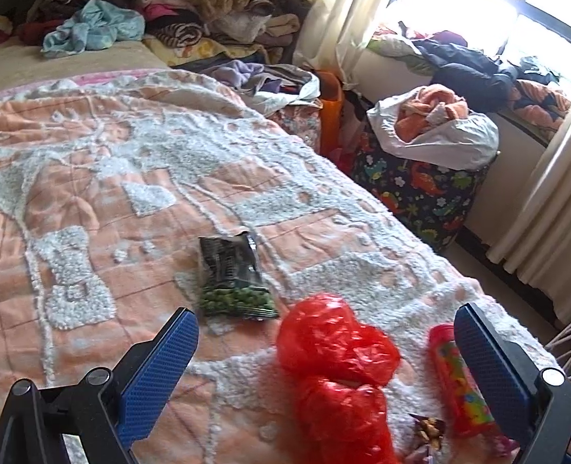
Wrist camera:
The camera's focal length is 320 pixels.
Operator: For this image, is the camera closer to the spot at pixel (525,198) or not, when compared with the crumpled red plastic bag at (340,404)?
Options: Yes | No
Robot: No
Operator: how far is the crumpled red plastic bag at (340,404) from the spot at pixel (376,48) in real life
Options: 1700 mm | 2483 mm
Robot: 1700 mm
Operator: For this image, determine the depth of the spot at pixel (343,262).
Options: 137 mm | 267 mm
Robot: 267 mm
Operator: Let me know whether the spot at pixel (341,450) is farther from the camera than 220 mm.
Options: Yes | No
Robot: No
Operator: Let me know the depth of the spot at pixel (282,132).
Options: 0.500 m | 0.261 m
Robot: 0.500 m
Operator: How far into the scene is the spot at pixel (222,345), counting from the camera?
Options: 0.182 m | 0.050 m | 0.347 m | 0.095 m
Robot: 0.182 m
